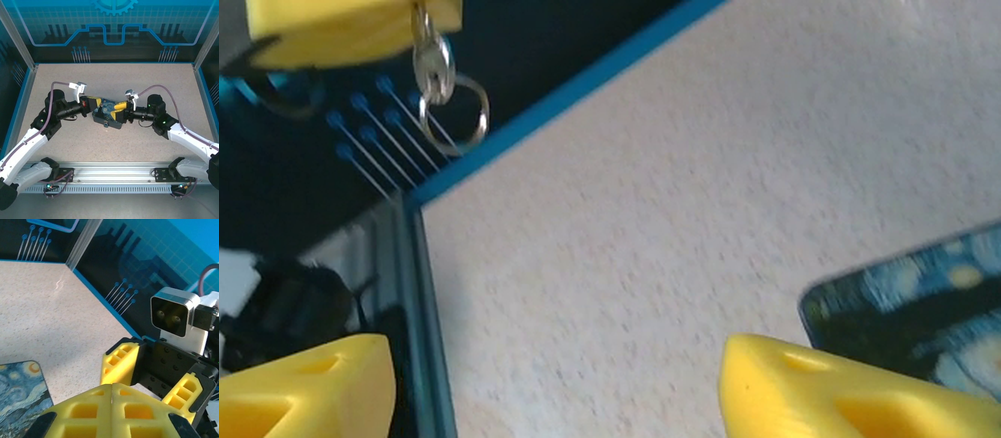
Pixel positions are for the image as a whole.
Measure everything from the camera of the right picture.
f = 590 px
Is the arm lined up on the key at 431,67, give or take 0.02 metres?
no

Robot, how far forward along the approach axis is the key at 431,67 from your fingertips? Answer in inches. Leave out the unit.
1.9

